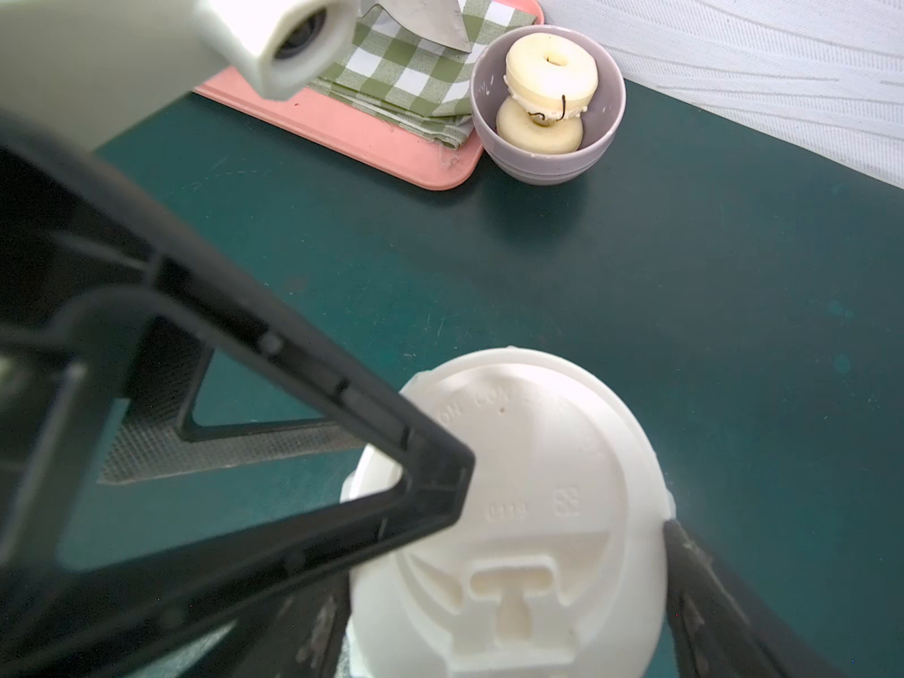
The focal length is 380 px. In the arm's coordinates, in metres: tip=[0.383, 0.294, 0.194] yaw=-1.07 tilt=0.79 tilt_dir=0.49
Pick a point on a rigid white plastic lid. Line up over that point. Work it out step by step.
Rigid white plastic lid: pixel (531, 591)
Where the gripper would land: (494, 551)
Gap right in the image ~ 0.009 m
Gap up in the image ~ -0.008 m
Image right, in the arm's axes = (cos(yaw), sin(yaw)) = (cos(-1.07), sin(-1.07)) = (0.480, -0.877)
Image up, in the arm's axes = (-sin(yaw), cos(yaw)) = (0.877, 0.480)
Move = gap right * image right + gap up * image up = 0.009 * (0.480, -0.877) + (-0.008) * (0.877, 0.480) = (-0.003, -0.012) m
Target = tip + move = (0.383, 0.294) + (-0.003, -0.012) = (0.380, 0.282) m
Length of the move = sqrt((-0.003)**2 + (-0.012)**2) = 0.012 m
Lined up before the move (within 0.02 m)? 0.012 < 0.02, so yes
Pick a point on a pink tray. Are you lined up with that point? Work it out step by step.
Pink tray: pixel (313, 116)
Where the gripper would land: (494, 551)
Gap right in the image ~ -0.169 m
Gap up in the image ~ 0.308 m
Image right, in the arm's axes = (cos(yaw), sin(yaw)) = (cos(-1.07), sin(-1.07)) = (0.480, -0.877)
Image up, in the arm's axes = (-sin(yaw), cos(yaw)) = (0.877, 0.480)
Move = gap right * image right + gap up * image up = -0.169 * (0.480, -0.877) + 0.308 * (0.877, 0.480) = (0.189, 0.296) m
Target = tip + move = (0.383, 0.294) + (0.189, 0.296) = (0.572, 0.590) m
Length of the move = sqrt(0.189**2 + 0.296**2) = 0.351 m
Lined up (within 0.02 m)? 0.351 >= 0.02, so no
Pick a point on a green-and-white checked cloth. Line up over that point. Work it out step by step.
Green-and-white checked cloth: pixel (400, 78)
Where the gripper would land: (494, 551)
Gap right in the image ~ -0.091 m
Gap up in the image ~ 0.352 m
Image right, in the arm's axes = (cos(yaw), sin(yaw)) = (cos(-1.07), sin(-1.07)) = (0.480, -0.877)
Image up, in the arm's axes = (-sin(yaw), cos(yaw)) = (0.877, 0.480)
Move = gap right * image right + gap up * image up = -0.091 * (0.480, -0.877) + 0.352 * (0.877, 0.480) = (0.265, 0.249) m
Target = tip + move = (0.383, 0.294) + (0.265, 0.249) = (0.648, 0.543) m
Length of the move = sqrt(0.265**2 + 0.249**2) = 0.364 m
Lined up before the move (within 0.02 m)? 0.364 >= 0.02, so no
